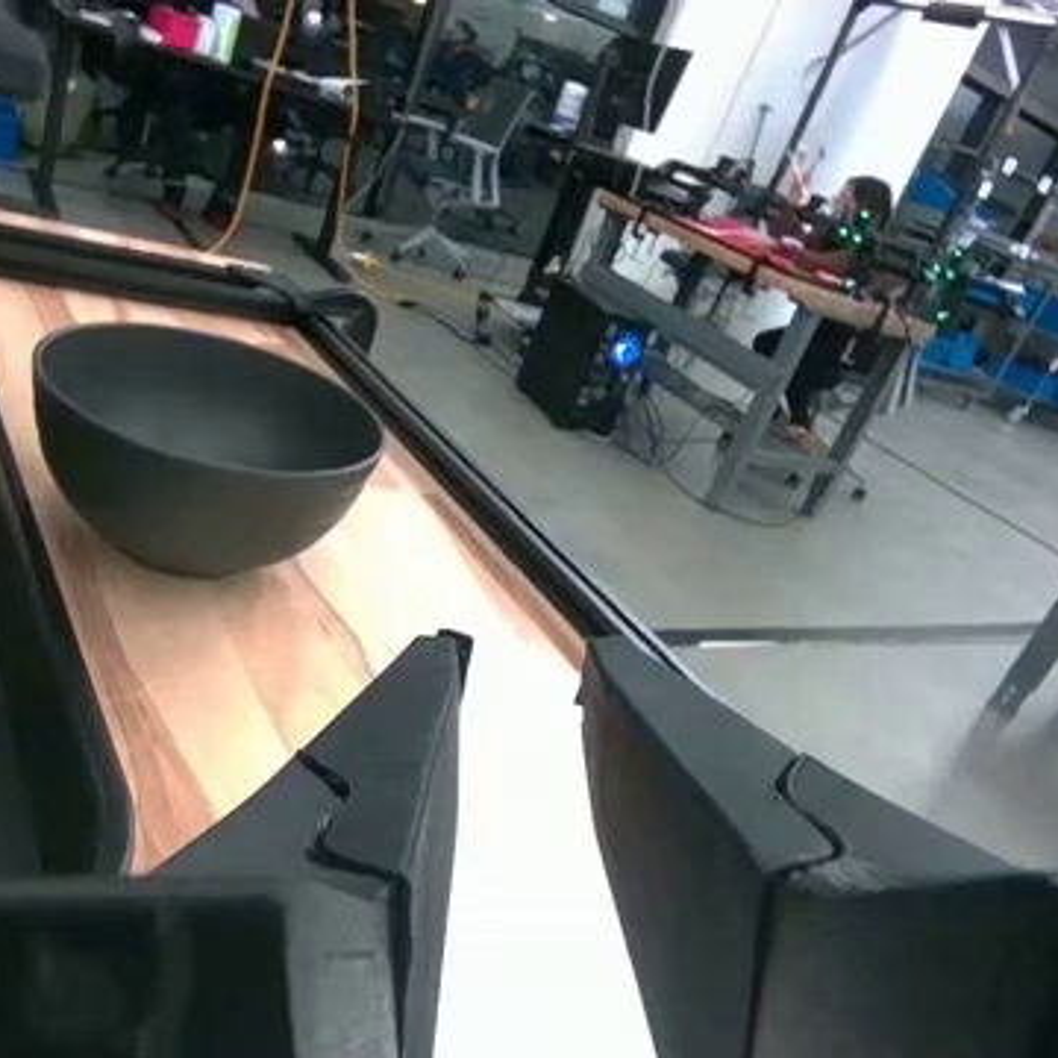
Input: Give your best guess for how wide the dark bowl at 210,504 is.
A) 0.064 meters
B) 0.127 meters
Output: B
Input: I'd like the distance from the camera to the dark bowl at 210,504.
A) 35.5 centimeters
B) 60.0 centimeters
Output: A
